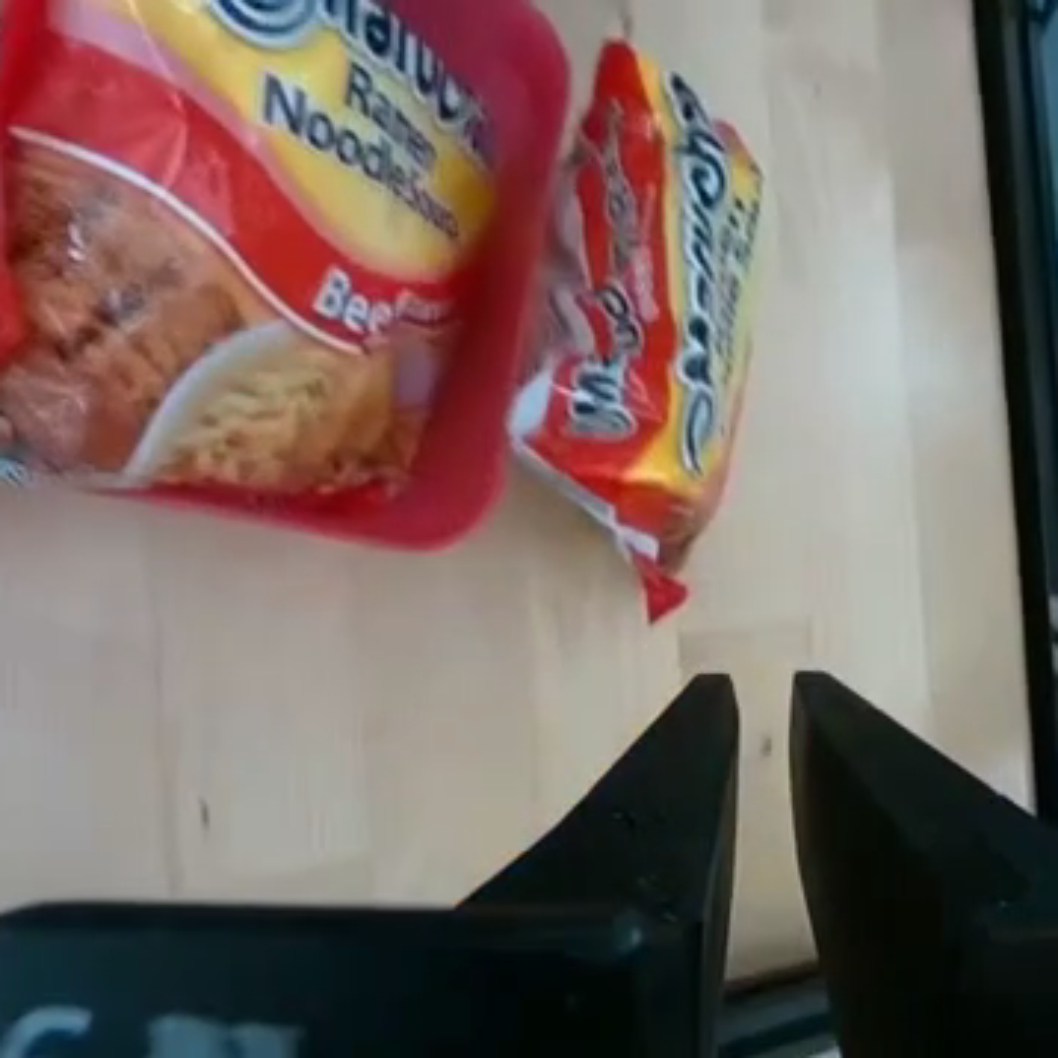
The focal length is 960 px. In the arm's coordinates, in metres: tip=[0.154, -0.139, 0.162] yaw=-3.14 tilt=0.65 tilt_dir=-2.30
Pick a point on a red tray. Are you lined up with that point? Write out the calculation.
Red tray: pixel (438, 495)
Spot straight below the gripper: (425, 676)
Gap right in the image ≈ -0.012 m
Gap up in the image ≈ 0.040 m
Image right, in the arm's axes = (cos(yaw), sin(yaw)) = (cos(-3.14), sin(-3.14)) = (-1.000, -0.002)
Image up, in the arm's axes = (-sin(yaw), cos(yaw)) = (0.002, -1.000)
Move = gap right · image right + gap up · image up = -0.012 · (-1.000, -0.002) + 0.040 · (0.002, -1.000) = (0.012, -0.040) m
New position = tip + move = (0.154, -0.139) + (0.012, -0.040) = (0.166, -0.179) m
Distance to move = √(0.012² + (-0.040)²) = 0.042 m
Lined up (within 0.02 m)? 0.042 ≥ 0.02, so no
